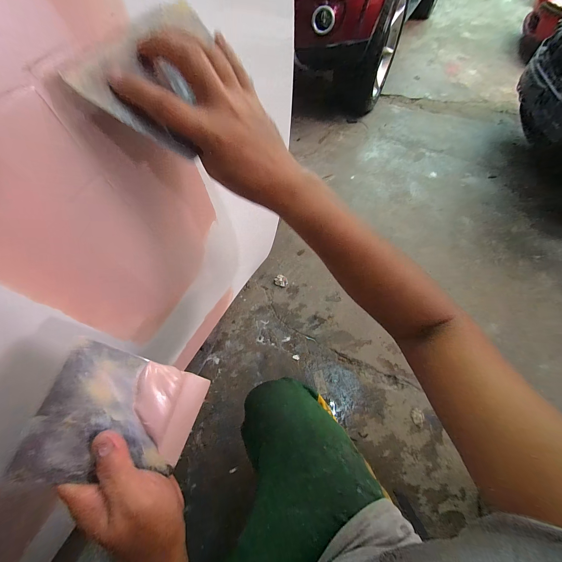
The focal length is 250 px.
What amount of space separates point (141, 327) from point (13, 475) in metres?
0.194

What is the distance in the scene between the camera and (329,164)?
160.6 centimetres

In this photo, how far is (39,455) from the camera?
17.6cm

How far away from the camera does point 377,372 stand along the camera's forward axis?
35.74 inches

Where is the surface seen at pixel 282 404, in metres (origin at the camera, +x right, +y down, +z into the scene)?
(0.004, 0.263, 0.529)

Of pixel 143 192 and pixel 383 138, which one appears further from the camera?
pixel 383 138

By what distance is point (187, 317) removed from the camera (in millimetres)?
449

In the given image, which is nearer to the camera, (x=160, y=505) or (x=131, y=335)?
(x=160, y=505)

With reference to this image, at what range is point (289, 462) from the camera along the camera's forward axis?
467mm

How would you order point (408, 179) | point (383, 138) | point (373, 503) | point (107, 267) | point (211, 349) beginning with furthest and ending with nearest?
1. point (383, 138)
2. point (408, 179)
3. point (211, 349)
4. point (373, 503)
5. point (107, 267)

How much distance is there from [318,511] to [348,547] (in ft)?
0.202

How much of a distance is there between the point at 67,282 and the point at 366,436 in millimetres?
919

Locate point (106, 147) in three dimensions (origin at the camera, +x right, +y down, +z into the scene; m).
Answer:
(-0.162, -0.125, 0.231)

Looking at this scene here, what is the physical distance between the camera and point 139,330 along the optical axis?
0.345 metres

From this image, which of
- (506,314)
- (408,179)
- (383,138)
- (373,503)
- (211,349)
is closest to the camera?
(373,503)

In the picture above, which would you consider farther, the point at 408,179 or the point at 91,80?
the point at 408,179

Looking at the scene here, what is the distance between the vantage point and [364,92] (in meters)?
1.747

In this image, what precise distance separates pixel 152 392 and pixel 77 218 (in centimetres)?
17.6

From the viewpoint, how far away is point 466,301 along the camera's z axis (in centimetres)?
116.4

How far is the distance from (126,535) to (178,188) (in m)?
0.332

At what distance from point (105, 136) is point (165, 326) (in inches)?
10.57

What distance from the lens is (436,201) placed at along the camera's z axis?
1.468 meters

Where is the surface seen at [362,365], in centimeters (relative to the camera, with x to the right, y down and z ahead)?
(30.6, 31.6, 92.5)
